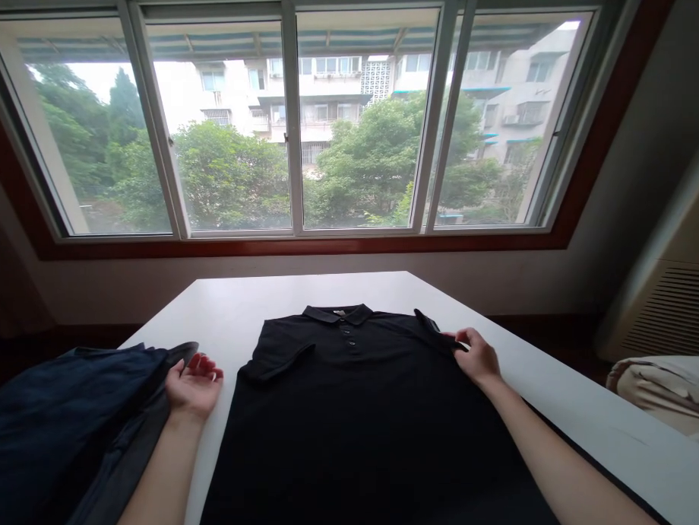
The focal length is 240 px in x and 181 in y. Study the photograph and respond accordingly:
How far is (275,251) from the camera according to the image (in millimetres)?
1467

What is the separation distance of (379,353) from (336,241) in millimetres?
1114

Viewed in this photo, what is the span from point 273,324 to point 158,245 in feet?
4.058

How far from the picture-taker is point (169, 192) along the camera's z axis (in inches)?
44.71

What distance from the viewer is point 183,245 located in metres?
1.300

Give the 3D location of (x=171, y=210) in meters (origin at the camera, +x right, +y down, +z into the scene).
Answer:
(-1.011, -0.398, 1.166)

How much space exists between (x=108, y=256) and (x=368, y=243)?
5.705 feet

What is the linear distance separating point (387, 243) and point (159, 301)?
1.702m

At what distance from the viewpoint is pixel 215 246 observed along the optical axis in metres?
1.347

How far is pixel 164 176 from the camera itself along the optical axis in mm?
1097

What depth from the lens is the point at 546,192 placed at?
1.721m

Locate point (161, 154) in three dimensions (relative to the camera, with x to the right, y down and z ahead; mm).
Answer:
(-984, -761, 1051)

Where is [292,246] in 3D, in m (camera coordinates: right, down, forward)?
(-0.365, -0.135, 1.461)

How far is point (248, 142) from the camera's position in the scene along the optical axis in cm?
668.8

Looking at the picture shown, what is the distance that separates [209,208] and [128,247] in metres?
6.127

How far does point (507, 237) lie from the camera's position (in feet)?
5.968

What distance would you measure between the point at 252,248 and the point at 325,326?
1024 mm

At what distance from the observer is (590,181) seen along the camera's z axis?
168.2cm
